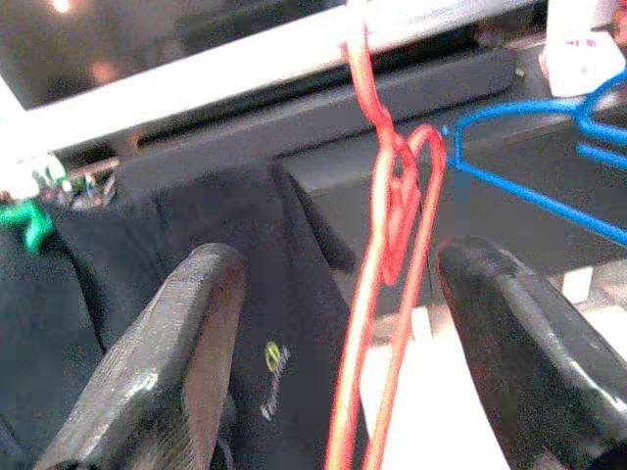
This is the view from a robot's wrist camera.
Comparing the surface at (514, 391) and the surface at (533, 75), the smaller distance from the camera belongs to the surface at (514, 391).
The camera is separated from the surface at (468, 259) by nine centimetres.
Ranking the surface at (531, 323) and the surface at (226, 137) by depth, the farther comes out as the surface at (226, 137).
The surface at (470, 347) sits eight centimetres from the camera.
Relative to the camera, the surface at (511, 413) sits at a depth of seven centimetres.
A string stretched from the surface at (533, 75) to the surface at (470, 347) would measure eighty-six centimetres.
